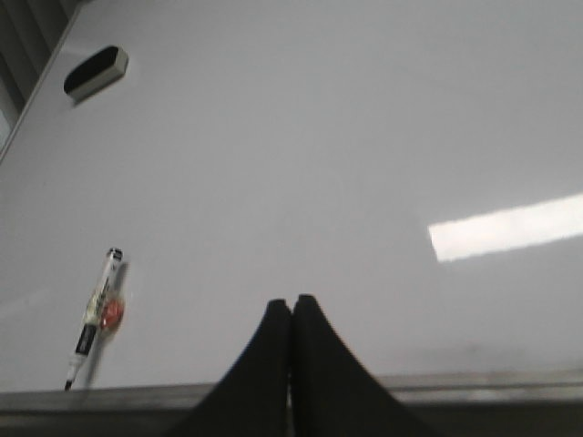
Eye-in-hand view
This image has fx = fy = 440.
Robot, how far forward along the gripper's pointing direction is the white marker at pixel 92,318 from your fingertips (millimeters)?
259 millimeters
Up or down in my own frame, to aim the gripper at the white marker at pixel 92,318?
down
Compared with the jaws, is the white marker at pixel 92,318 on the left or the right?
left
